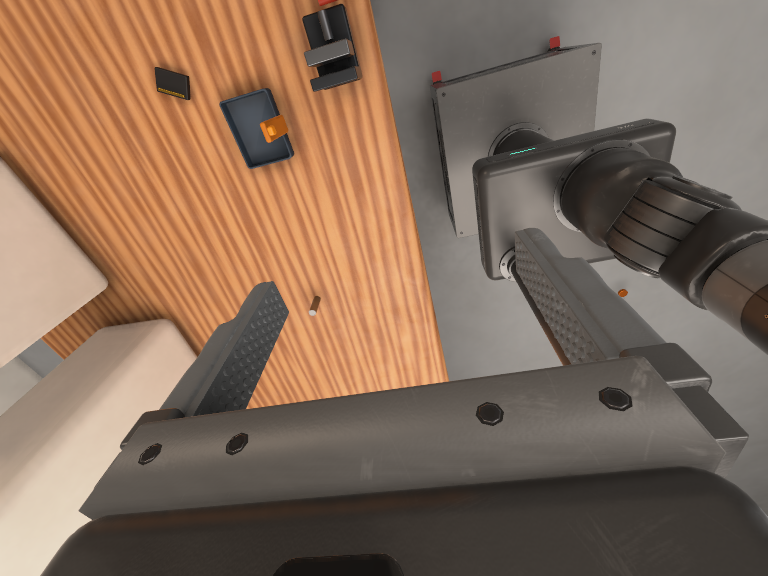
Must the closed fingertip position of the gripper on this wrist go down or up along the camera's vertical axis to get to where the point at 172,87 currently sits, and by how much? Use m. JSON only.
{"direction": "up", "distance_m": 0.307}

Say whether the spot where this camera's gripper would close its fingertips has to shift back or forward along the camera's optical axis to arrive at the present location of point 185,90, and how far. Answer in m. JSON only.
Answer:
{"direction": "forward", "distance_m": 0.363}

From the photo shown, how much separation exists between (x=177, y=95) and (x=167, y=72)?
0.102 feet

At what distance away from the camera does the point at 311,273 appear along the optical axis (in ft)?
2.32

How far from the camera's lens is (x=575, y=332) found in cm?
9.4

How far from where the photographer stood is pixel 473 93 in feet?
3.24

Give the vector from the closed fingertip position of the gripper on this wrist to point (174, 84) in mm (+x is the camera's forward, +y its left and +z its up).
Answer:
(359, 329, 310)

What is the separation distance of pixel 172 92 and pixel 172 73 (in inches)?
1.03

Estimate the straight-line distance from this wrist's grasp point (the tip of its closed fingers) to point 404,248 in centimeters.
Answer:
52.0

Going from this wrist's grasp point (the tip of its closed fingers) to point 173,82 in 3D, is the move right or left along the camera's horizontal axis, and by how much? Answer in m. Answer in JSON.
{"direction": "left", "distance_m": 0.330}

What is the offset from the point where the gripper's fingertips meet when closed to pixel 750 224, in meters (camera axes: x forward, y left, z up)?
(0.196, -0.385, 0.061)

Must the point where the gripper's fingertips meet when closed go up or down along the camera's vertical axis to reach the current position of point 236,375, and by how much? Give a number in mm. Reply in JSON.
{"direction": "down", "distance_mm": 37}

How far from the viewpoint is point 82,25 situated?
48.5 cm

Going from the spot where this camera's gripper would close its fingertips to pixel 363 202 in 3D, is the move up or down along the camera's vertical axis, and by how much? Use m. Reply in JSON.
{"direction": "up", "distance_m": 0.154}

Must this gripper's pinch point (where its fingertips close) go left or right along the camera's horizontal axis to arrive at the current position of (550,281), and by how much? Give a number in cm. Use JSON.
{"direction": "right", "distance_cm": 5.0}

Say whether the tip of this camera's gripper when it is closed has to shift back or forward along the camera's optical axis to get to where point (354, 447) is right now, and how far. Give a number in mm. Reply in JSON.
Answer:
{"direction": "back", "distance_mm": 94}

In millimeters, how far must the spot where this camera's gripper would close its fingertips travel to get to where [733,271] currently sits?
395

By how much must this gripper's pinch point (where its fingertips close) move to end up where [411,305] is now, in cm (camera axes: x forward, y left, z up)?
(59.2, -5.8, -4.5)

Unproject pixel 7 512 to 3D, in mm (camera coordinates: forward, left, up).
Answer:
(449, 511, -305)

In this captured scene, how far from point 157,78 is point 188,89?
0.04 meters
